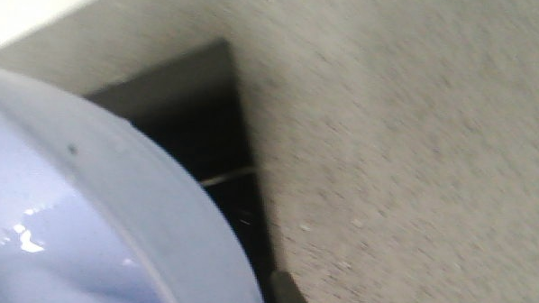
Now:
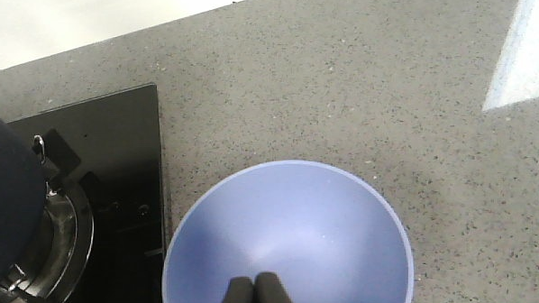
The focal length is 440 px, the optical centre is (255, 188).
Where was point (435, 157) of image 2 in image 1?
out of view
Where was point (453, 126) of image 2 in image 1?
out of view
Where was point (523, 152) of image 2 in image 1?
out of view
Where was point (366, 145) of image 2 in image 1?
[527, 124]
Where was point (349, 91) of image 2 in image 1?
[499, 37]
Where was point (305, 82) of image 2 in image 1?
[433, 25]
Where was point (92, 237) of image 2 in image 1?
hidden
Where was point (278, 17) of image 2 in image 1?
out of view
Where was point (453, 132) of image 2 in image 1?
out of view
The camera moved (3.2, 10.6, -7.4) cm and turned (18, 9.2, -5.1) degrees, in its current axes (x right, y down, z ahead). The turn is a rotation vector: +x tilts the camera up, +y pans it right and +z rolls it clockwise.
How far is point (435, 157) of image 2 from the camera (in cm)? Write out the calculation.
Same point in image 1: out of view, so can't triangulate
Depth ~ 36.8 cm
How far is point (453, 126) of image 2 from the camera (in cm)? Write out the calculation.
Same point in image 1: out of view, so can't triangulate
Depth ~ 38.1 cm
